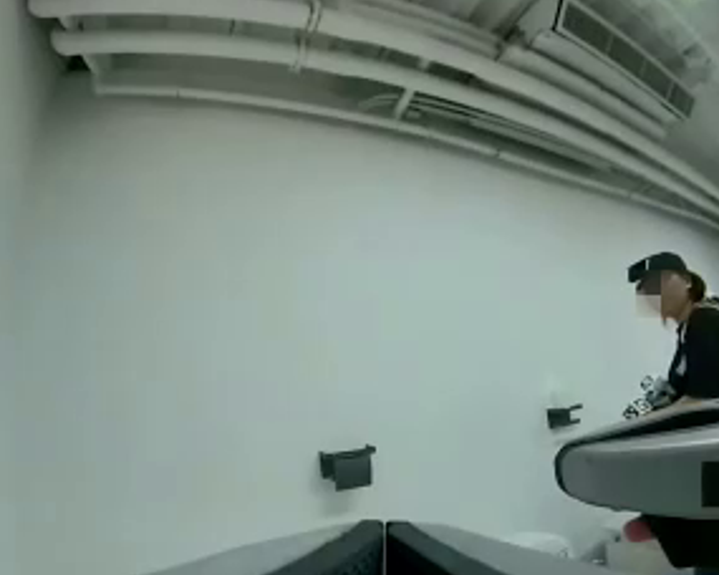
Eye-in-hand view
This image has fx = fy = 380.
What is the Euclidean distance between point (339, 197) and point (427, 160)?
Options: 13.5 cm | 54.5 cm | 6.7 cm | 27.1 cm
54.5 cm
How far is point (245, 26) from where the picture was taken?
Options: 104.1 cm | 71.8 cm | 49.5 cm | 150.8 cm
150.8 cm
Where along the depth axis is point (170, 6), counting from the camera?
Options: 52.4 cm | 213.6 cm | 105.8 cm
105.8 cm
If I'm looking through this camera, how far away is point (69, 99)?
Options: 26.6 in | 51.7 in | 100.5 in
51.7 in
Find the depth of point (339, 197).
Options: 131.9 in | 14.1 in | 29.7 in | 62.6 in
62.6 in
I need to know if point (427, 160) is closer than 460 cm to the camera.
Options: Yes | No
Yes
